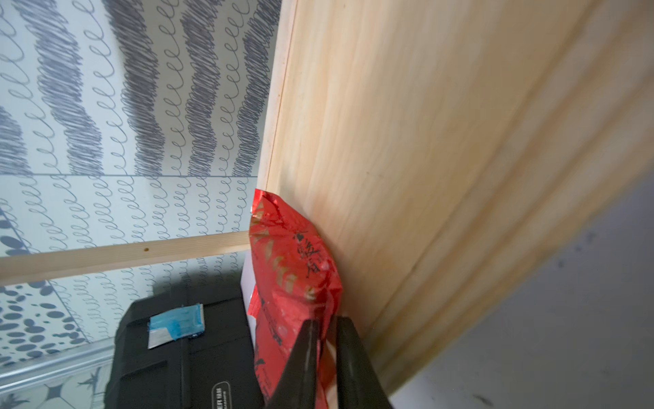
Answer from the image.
The surface at (540, 320) and the surface at (295, 95) differ in depth, and the closer of them is the surface at (540, 320).
The surface at (177, 338) lies at roughly 0.33 meters from the camera.
The distance between the lens and the surface at (350, 222) is 0.10 meters.
Out of the surface at (173, 339) and the surface at (148, 145), closest to the camera is the surface at (148, 145).
The distance between the lens and the surface at (344, 240) is 0.11 meters.
